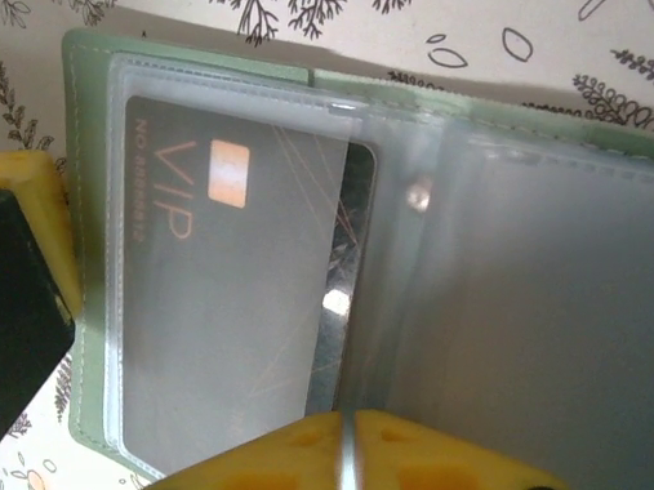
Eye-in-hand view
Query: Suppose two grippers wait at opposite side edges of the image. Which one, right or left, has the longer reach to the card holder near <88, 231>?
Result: Right.
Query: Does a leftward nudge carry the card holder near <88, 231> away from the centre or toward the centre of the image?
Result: Away from the centre.
